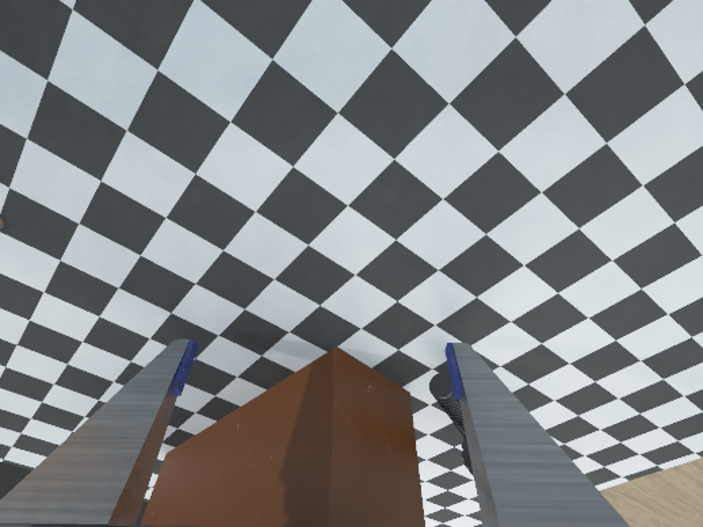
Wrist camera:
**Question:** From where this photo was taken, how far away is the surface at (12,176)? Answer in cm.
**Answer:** The depth is 10.3 cm.

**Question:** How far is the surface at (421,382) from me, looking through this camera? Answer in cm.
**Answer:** Estimated at 16.2 cm.

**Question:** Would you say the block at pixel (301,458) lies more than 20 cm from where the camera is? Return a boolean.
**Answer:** false

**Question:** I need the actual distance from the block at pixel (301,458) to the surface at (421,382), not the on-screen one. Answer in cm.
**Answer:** About 5.7 cm apart.

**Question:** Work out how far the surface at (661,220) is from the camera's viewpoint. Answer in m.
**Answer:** Approximately 0.110 m.

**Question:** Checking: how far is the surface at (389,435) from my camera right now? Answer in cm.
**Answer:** 14.2 cm.

